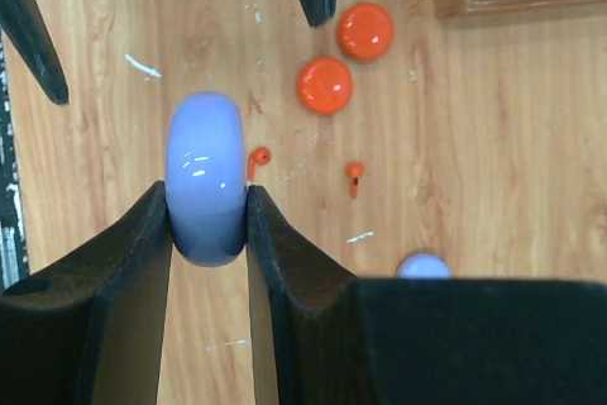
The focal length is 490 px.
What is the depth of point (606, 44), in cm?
47.3
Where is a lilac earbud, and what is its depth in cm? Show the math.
Location: (205, 157)
Opposite edges: (206, 93), (206, 265)
Span in pixels = 265 - 93 = 172 px
Actual span ≈ 4.6 cm
Depth = focal length × actual span / span in pixels = 490 × 4.6 / 172 = 13.1 cm
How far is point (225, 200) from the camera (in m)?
0.124
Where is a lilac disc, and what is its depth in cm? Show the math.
Location: (421, 265)
Opposite edges: (401, 264), (447, 266)
Span in pixels = √((447 - 401)² + (266 - 264)²) = 46 px
Actual span ≈ 4.2 cm
Depth = focal length × actual span / span in pixels = 490 × 4.2 / 46 = 44.7 cm
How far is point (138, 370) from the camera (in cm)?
9.0
